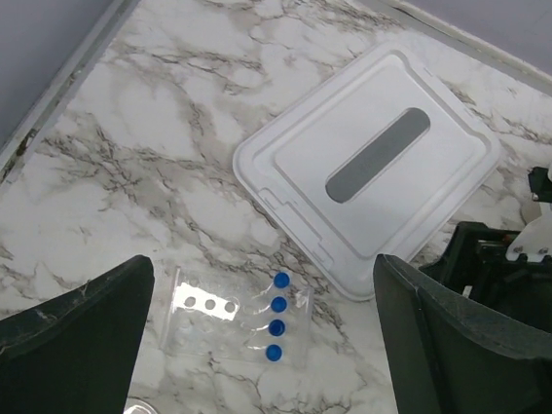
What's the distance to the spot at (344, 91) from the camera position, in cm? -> Approximately 50.5 cm
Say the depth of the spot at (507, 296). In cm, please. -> Approximately 29.7 cm
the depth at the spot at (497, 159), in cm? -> Approximately 51.8 cm
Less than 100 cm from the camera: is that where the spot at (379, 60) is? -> Yes
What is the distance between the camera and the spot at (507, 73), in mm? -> Approximately 579 mm
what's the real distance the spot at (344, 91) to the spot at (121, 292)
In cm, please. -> Approximately 43.7 cm
